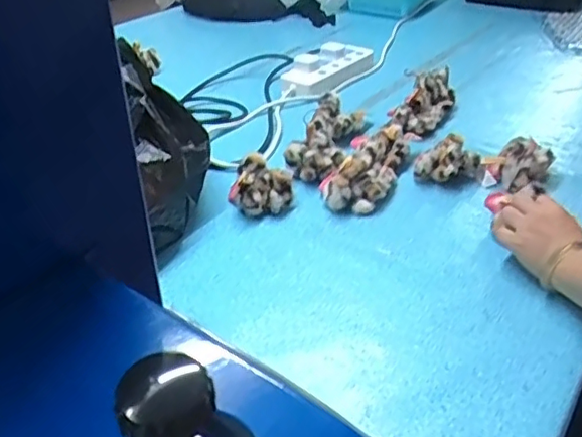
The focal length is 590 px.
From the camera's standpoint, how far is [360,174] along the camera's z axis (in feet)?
2.56

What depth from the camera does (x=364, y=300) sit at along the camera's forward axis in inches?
24.85

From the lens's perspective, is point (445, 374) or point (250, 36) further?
point (250, 36)

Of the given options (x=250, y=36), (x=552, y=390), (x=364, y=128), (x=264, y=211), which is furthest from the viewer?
(x=250, y=36)

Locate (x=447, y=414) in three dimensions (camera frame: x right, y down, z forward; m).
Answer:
(0.136, 0.170, 0.509)

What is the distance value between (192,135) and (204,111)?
0.37 m

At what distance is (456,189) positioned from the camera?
834 mm

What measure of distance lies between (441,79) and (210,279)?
25.29 inches

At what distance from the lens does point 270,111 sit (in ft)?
3.56

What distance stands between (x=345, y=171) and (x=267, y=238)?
141 mm

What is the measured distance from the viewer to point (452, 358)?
55.7 centimetres

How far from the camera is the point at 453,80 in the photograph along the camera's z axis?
1.52 meters

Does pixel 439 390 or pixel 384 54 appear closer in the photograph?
pixel 439 390

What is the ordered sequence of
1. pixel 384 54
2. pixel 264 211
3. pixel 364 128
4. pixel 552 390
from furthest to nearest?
pixel 384 54
pixel 364 128
pixel 264 211
pixel 552 390

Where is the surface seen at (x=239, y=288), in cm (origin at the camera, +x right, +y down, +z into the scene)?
(-5.8, 7.8, 65.7)

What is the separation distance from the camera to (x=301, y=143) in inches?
33.47

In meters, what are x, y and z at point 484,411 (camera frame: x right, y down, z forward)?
(0.169, 0.168, 0.510)

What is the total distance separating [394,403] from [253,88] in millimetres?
795

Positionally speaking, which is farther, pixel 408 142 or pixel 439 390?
pixel 408 142

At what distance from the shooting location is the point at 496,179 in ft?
2.65

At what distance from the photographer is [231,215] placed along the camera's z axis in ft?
2.56

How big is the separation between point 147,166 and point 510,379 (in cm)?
43.6

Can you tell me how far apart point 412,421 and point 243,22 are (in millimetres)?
1321
